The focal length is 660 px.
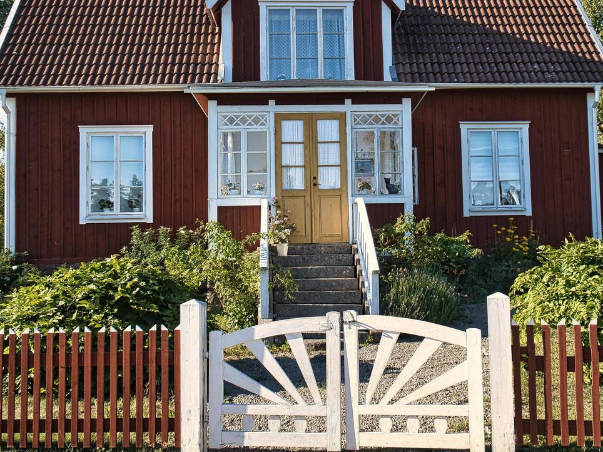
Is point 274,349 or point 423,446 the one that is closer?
point 423,446

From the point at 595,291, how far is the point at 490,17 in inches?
376

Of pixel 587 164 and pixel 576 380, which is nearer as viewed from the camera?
pixel 576 380

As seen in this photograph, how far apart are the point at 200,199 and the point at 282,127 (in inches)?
87.9

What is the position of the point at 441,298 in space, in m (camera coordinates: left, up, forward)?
(-2.06, -1.06, 9.58)

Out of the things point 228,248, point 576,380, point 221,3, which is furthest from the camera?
point 221,3

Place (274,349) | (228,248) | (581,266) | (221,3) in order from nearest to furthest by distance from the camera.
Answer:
(581,266), (274,349), (228,248), (221,3)

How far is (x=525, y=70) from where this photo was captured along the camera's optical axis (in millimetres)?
13007

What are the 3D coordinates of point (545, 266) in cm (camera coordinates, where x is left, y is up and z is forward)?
(-276, -45, 734)

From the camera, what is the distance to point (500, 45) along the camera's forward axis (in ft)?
44.5

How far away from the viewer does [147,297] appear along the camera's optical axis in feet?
22.3

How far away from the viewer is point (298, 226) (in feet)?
40.4

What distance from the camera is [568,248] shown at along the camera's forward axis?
7181mm

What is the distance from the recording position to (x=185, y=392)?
16.4 ft

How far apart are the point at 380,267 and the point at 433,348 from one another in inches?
246

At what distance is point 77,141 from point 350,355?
994cm

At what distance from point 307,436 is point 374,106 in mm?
8249

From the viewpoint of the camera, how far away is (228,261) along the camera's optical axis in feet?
33.3

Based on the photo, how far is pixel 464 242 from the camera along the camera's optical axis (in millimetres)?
11695

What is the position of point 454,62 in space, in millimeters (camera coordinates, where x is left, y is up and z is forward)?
(-3144, 3369, 13298)

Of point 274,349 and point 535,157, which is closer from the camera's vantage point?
point 274,349

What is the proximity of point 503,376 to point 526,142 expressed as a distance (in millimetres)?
9552

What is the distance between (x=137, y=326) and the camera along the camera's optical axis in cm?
562
